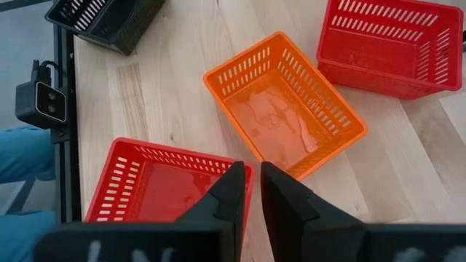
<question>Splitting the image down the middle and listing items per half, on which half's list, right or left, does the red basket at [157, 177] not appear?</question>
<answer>Right.</answer>
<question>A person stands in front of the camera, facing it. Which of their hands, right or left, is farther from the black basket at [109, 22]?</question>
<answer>Left.</answer>
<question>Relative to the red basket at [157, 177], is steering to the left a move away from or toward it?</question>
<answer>Toward.</answer>
